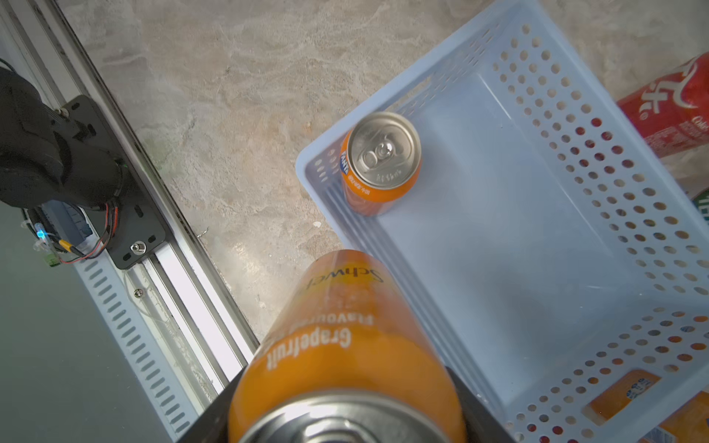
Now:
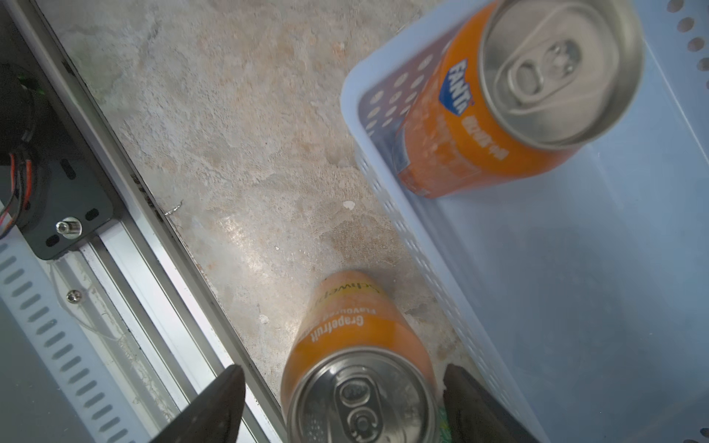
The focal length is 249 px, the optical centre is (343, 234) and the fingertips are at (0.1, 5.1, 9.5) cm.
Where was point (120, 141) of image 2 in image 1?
[170, 192]
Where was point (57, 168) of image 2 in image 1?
[132, 210]
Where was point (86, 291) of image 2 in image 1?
[146, 289]
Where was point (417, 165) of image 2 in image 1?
[350, 198]
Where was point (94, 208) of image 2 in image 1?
[153, 234]
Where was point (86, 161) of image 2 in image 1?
[150, 205]
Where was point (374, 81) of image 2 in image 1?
[312, 157]
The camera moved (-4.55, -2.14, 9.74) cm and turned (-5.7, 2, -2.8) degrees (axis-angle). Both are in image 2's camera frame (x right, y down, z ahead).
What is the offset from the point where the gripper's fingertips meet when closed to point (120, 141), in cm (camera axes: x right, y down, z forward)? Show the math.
In image 1: (170, 192)
Lens distortion: small
With the camera's turn undone = (170, 192) rotated by (5.7, -2, 2.8) degrees = (155, 155)
Shift in x = 155 - 120 = 35 px
Pixels from centre = 155 - 343 = -188 px
Depth = (focal length * move right - pixels from centre * move ahead) / shift = (249 * (-4.55) - (-188) * 9.74) / 35 = (-1132.95 - (-1831.12)) / 35 = 698.17 / 35 = 19.9 cm
Right of the camera: about -17.8 cm
Down from the camera: about -7.0 cm
Offset = (right, down, depth) - fingertips = (-17.8, -7.0, 19.9) - (0.1, 5.1, 9.5) = (-17.9, -12.1, 10.4) cm
Between the fingers? no
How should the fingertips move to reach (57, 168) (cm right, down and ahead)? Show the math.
In image 1: (132, 210)
Lens distortion: small
With the camera's turn undone = (132, 210) rotated by (5.7, -2, 2.8) degrees = (115, 172)
Shift in x = 115 - 57 = 58 px
Pixels from centre = 115 - 343 = -228 px
Depth = (focal length * move right - pixels from centre * move ahead) / shift = (249 * (-4.55) - (-228) * 9.74) / 58 = (-1132.95 - (-2220.72)) / 58 = 1087.77 / 58 = 18.8 cm
Right of the camera: about -21.6 cm
Down from the camera: about -4.8 cm
Offset = (right, down, depth) - fingertips = (-21.6, -4.8, 18.8) - (0.1, 5.1, 9.5) = (-21.7, -9.9, 9.3) cm
Between the fingers? no
